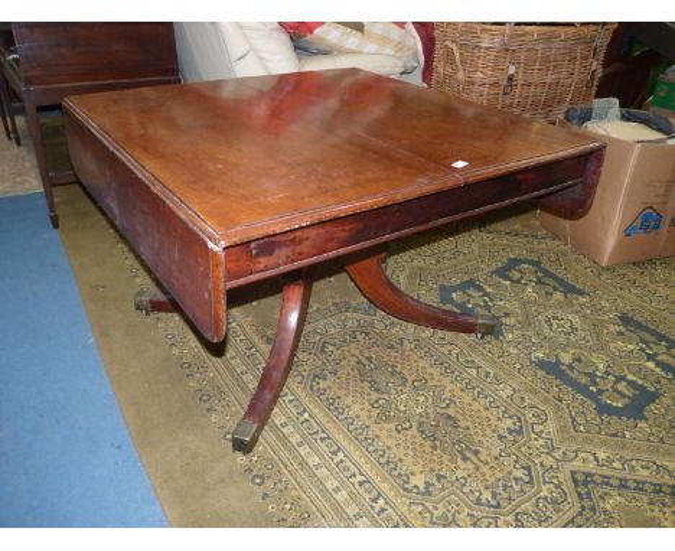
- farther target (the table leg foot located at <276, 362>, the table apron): table leg foot
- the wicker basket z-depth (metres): 3.13
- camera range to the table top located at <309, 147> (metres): 1.99
